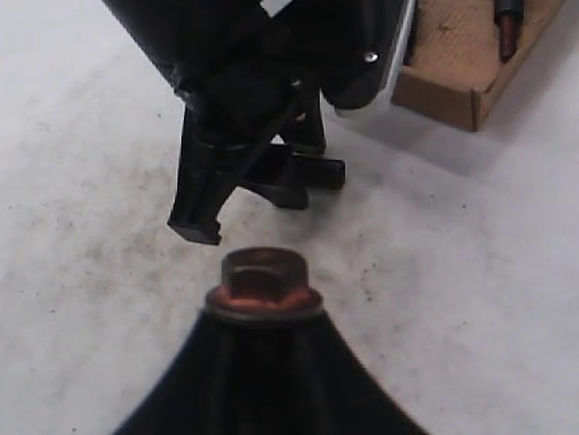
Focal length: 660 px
Which sits closer to the camera, the cardboard box at (443,95) or the point at (54,215), in this frame?
the cardboard box at (443,95)
Which sits closer to the camera, the point at (317,375) or the point at (454,71), in this frame?
the point at (317,375)
Which sits closer to the camera, the point at (254,130) or the point at (182,249), in this frame?
the point at (254,130)
the depth at the point at (298,216)?
approximately 39.5 centimetres
What distance separates the point at (298,216) from the cardboard box at (443,95)?
approximately 10.9 centimetres
